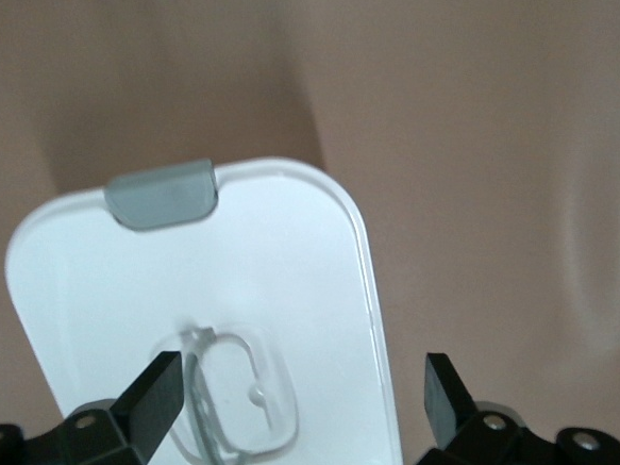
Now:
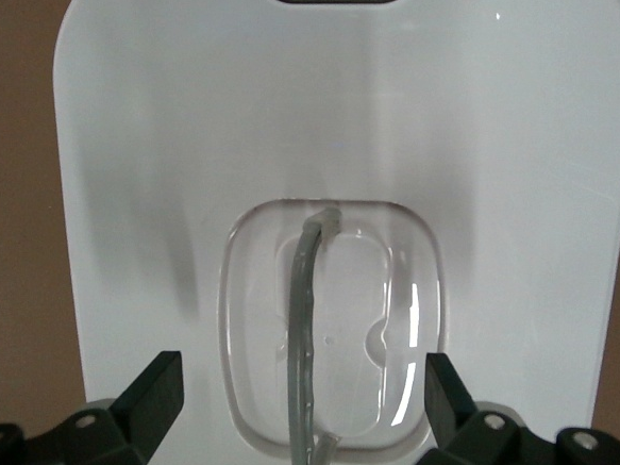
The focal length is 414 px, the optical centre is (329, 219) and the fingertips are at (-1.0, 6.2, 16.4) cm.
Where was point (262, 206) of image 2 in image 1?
[165, 339]
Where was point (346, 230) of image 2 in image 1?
[217, 341]
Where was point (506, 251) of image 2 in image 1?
[312, 331]
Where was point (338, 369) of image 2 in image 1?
[236, 414]
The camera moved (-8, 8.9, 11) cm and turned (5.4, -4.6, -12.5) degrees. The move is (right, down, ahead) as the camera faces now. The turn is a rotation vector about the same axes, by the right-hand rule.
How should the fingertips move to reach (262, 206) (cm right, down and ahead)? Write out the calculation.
Match in image 1: (165, 339)
Lens distortion: small
Without the rotation = (165, 339) rotated by (-5.4, 4.6, 12.5) degrees = (172, 343)
Shift in y = 343 - 206 = 137 px
Pixels from centre = 343 - 219 = 124 px
Depth = (focal length · move down - pixels from centre · move ahead) / shift = (414 · 8.9 - 124 · 11) / 137 = (3684.6 - 1364) / 137 = 2320.6 / 137 = 16.9 cm
Right of the camera = (x - centre x) · depth / focal length = (262 - 329) · 16.9 / 414 = -2.7 cm
Down from the camera = (y - centre y) · depth / focal length = (206 - 219) · 16.9 / 414 = -0.5 cm
Offset = (right, down, depth) - fingertips = (-2.7, -0.5, 16.9) - (-1.0, 6.2, 16.4) = (-1.7, -6.7, 0.5) cm
Between the fingers? no
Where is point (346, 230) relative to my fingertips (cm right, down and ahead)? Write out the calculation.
Match in image 1: (217, 341)
Lens distortion: small
Without the rotation = (217, 341) rotated by (-5.4, 4.6, 12.5) degrees = (221, 357)
Shift in y = 357 - 230 = 127 px
Pixels from centre = 357 - 219 = 138 px
Depth = (focal length · move down - pixels from centre · move ahead) / shift = (414 · 8.9 - 138 · 11) / 127 = (3684.6 - 1518) / 127 = 2166.6 / 127 = 17.1 cm
Right of the camera = (x - centre x) · depth / focal length = (346 - 329) · 17.1 / 414 = 0.7 cm
Down from the camera = (y - centre y) · depth / focal length = (230 - 219) · 17.1 / 414 = 0.5 cm
Offset = (right, down, depth) - fingertips = (0.7, 0.5, 17.1) - (-1.0, 6.2, 16.4) = (1.7, -5.7, 0.7) cm
Between the fingers? no
